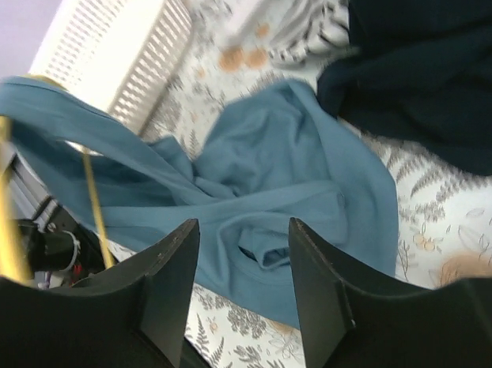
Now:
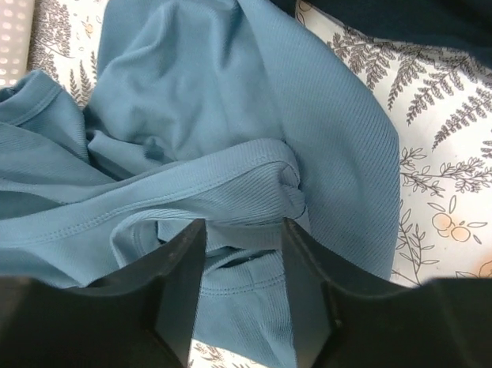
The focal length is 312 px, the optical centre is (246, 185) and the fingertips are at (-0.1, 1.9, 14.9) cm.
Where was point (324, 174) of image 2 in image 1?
[356, 203]
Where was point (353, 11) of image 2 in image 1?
[367, 123]
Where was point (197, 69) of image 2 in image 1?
[274, 146]
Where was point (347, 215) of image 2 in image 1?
[369, 229]
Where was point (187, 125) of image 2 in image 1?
[262, 179]
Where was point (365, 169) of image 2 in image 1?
[379, 201]
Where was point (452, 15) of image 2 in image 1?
[416, 129]
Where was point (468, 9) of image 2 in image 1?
[422, 127]
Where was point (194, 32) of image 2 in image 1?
[278, 125]
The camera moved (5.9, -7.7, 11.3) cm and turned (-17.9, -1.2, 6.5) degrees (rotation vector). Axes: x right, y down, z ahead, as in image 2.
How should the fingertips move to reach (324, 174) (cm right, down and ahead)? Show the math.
In image 1: (356, 203)
Lens distortion: small
With the camera's turn undone = (356, 203) rotated by (17.9, 1.2, -6.5) degrees = (363, 90)
Disparity in y = 90 - 174 = -84 px
Pixels from centre = 90 - 185 = -95 px
Depth = (focal length × move down - pixels from centre × move ahead) / disparity = (312 × (-7.7) - (-95) × 11.3) / (-84) = (-2402.4 - (-1073.5)) / (-84) = -1328.9 / (-84) = 15.8 cm
Right of the camera = (x - centre x) × depth / focal length = (324 - 246) × 15.8 / 312 = 4.0 cm
Down from the camera = (y - centre y) × depth / focal length = (174 - 185) × 15.8 / 312 = -0.6 cm
From the fingertips = (right, down, depth) - fingertips = (4.0, -0.6, 15.8) - (-0.1, 1.9, 14.9) = (4.1, -2.5, 0.9) cm
Between the fingers? no
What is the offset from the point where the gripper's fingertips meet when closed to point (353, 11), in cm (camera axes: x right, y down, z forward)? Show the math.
In image 1: (367, 123)
Lens distortion: small
With the camera's turn undone = (367, 123) rotated by (17.9, 1.2, -6.5) degrees = (376, -6)
Disparity in x = 376 - 353 = 23 px
Pixels from centre = 376 - 246 = 130 px
Depth = (focal length × move right - pixels from centre × move ahead) / disparity = (312 × 5.9 - 130 × 11.3) / 23 = (1840.8 - 1469) / 23 = 371.8 / 23 = 16.2 cm
Right of the camera = (x - centre x) × depth / focal length = (353 - 246) × 16.2 / 312 = 5.6 cm
Down from the camera = (y - centre y) × depth / focal length = (11 - 185) × 16.2 / 312 = -9.0 cm
From the fingertips = (right, down, depth) - fingertips = (5.6, -9.0, 16.2) - (-0.1, 1.9, 14.9) = (5.7, -10.9, 1.3) cm
Between the fingers? no
